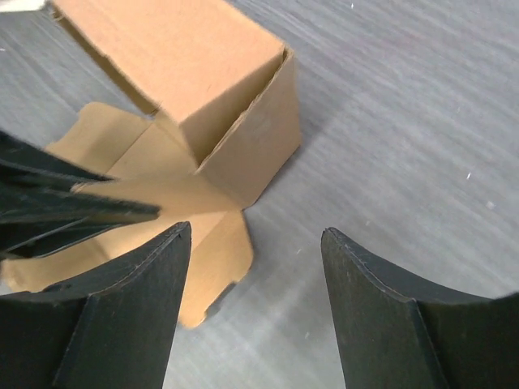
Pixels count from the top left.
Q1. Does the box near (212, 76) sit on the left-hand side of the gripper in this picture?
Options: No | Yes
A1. Yes

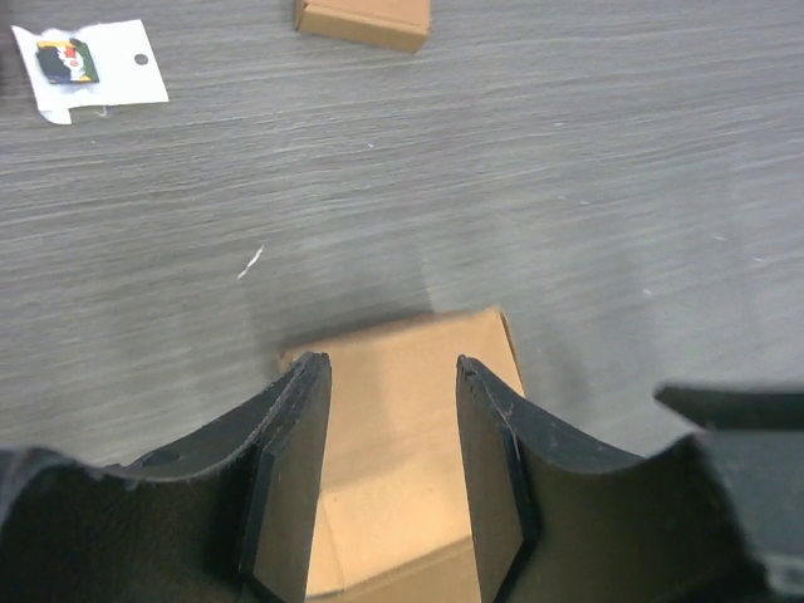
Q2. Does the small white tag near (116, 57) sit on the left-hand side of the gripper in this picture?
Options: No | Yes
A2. Yes

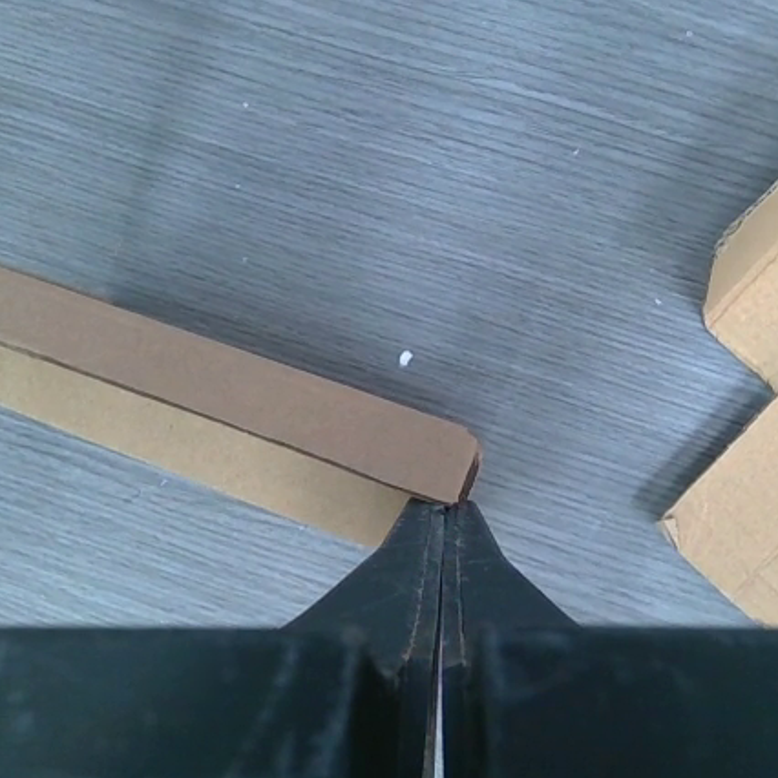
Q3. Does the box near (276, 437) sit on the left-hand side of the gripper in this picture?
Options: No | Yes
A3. Yes

